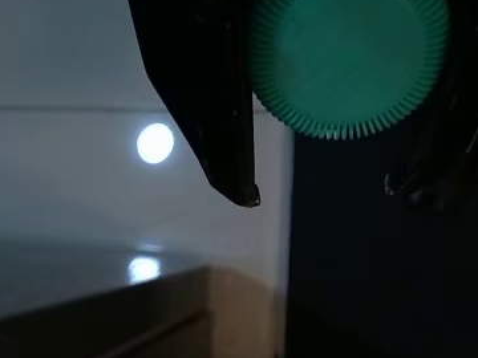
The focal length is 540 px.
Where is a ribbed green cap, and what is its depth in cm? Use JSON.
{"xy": [347, 32], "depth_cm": 7.6}
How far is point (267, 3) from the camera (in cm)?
7.1
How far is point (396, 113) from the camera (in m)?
0.09
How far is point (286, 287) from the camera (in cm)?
71.0
